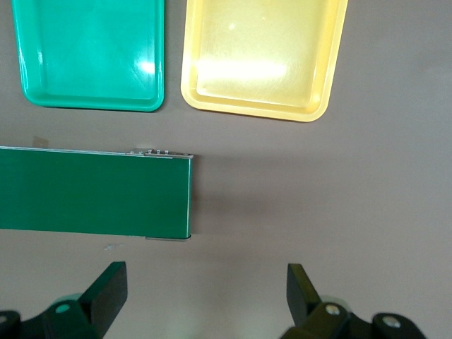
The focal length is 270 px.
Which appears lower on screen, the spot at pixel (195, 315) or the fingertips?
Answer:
the spot at pixel (195, 315)
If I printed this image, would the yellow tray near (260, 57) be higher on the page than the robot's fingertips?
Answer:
yes
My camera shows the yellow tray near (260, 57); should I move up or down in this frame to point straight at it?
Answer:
up
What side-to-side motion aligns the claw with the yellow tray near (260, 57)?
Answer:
right by 7.4 cm
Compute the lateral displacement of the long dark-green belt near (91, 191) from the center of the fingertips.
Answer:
left by 22.7 cm
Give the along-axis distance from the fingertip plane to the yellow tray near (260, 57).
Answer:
35.9 cm
